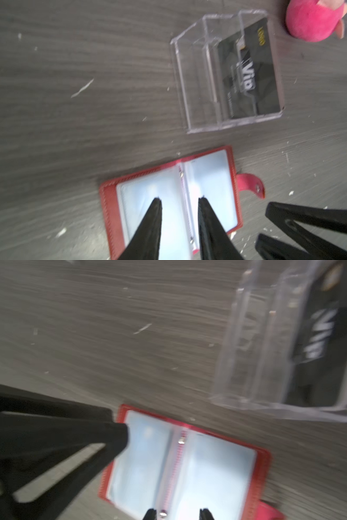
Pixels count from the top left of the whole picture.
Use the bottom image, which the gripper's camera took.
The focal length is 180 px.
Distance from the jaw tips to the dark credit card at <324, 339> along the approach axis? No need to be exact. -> 0.04 m
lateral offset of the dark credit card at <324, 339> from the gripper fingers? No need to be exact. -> 0.08 m to the right
